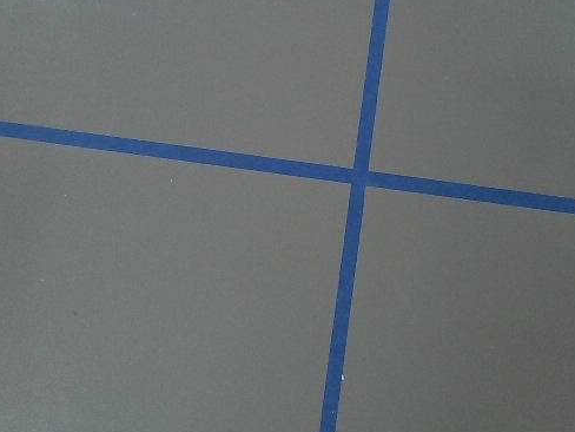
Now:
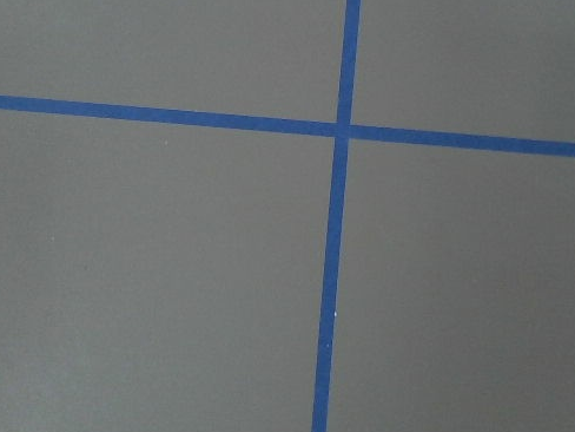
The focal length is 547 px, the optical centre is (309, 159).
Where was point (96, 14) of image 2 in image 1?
[103, 39]
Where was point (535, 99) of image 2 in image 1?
[563, 155]
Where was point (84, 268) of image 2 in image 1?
[73, 311]
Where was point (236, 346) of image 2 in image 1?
[233, 403]
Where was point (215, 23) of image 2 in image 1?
[230, 55]
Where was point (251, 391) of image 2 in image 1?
out of view
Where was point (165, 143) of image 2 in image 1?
[170, 180]
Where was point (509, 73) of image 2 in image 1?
[537, 126]
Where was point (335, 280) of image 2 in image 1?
[344, 337]
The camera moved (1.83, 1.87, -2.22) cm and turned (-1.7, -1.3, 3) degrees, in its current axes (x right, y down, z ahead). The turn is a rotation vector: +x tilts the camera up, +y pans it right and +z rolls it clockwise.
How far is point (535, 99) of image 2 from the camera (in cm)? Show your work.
In image 1: (563, 155)
Lens distortion: small
Without the rotation = (563, 155) rotated by (1.7, 1.3, -3) degrees = (578, 125)
Shift in x = 578 − 535 = 43 px
Pixels from centre = 578 − 309 = 269 px
Depth = (focal length × move right − pixels from centre × move ahead) / shift = (547 × 1.83 − 269 × (-2.22)) / 43 = (1001.01 − (-597.18)) / 43 = 1598.19 / 43 = 37.2 cm
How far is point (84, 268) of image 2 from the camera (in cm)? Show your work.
In image 1: (73, 311)
Lens distortion: small
Without the rotation = (73, 311) rotated by (1.7, 1.3, -3) degrees = (97, 304)
Shift in y = 304 − 268 = 36 px
Pixels from centre = 304 − 159 = 145 px
Depth = (focal length × move down − pixels from centre × move ahead) / shift = (547 × 1.87 − 145 × (-2.22)) / 36 = (1022.89 − (-321.9)) / 36 = 1344.79 / 36 = 37.4 cm
